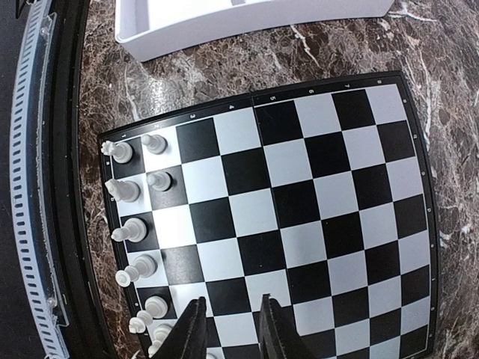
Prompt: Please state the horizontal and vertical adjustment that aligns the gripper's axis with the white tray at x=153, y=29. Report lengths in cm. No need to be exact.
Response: 7 left; 12 up

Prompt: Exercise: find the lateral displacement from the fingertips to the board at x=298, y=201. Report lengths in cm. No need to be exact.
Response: 5 right

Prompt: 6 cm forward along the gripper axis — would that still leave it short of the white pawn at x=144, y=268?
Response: yep

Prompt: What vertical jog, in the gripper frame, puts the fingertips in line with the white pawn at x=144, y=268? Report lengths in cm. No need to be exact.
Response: 6 down

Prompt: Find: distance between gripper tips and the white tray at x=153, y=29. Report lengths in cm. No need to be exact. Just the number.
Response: 21

